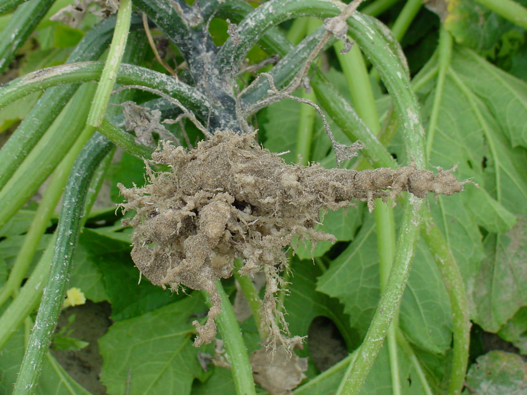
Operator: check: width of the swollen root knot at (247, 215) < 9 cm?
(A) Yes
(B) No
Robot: B
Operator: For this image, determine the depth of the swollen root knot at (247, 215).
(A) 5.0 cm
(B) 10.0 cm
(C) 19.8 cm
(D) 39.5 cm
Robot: D
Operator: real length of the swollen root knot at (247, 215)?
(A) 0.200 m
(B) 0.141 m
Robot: A
